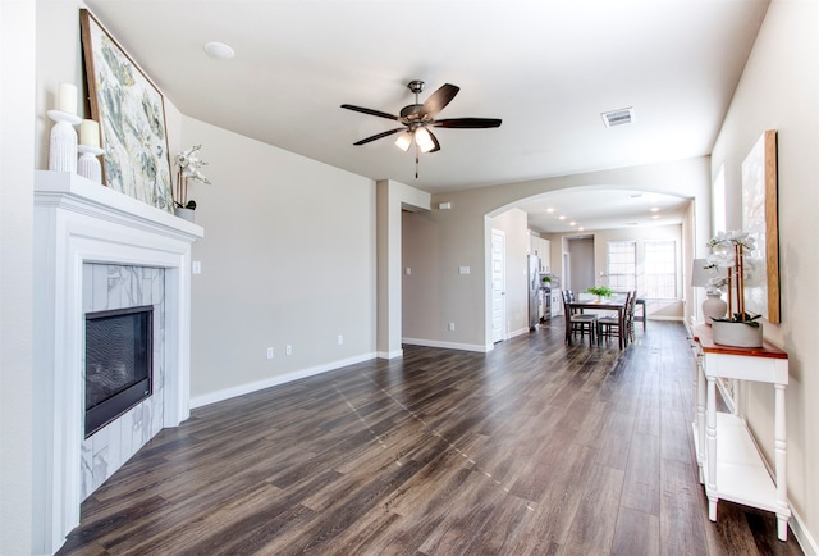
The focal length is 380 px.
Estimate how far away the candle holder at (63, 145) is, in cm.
183.7
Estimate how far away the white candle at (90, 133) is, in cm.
206.1
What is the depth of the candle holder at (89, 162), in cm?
204.3
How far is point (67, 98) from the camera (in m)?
1.897
